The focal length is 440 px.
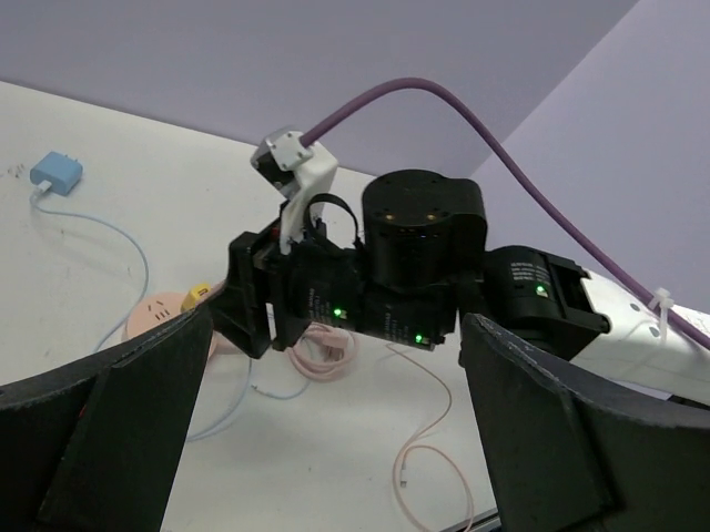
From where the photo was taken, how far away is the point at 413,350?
728 millimetres

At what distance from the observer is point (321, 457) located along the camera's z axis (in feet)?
1.730

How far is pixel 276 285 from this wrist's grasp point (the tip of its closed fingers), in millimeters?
158

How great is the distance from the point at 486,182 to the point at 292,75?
1.891 ft

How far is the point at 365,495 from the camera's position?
0.528 metres

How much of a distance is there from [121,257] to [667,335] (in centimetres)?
56.7

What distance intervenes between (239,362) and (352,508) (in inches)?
8.69

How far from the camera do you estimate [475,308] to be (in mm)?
267

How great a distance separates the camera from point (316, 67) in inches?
29.11

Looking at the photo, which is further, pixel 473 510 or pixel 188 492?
pixel 473 510

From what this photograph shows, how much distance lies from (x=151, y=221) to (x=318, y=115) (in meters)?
0.383

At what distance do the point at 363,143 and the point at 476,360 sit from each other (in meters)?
0.841

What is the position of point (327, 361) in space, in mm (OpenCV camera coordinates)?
(-36, 133, 619)

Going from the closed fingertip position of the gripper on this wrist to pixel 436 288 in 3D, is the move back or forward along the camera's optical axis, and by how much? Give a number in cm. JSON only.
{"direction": "forward", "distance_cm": 11.4}

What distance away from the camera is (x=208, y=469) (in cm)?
45.3

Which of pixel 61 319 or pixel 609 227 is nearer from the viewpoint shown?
pixel 61 319

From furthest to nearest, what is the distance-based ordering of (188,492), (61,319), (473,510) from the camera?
1. (473,510)
2. (61,319)
3. (188,492)

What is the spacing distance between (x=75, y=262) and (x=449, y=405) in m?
0.567

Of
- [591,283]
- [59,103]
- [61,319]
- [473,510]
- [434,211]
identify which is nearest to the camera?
[434,211]

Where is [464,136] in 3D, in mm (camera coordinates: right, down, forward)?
(255, -304, 998)

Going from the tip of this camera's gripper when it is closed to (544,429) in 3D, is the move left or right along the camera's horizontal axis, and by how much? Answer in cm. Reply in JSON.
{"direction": "right", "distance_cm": 4.4}

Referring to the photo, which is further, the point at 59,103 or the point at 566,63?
the point at 566,63

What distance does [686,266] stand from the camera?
744 mm

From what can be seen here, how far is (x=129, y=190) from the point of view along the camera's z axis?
0.613 m

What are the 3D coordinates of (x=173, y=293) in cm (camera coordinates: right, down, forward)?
(-21.7, 3.0, 52.2)

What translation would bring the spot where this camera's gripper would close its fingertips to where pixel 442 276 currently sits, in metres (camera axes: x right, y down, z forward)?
(0.059, -0.013, 0.110)

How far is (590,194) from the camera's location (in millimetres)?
882
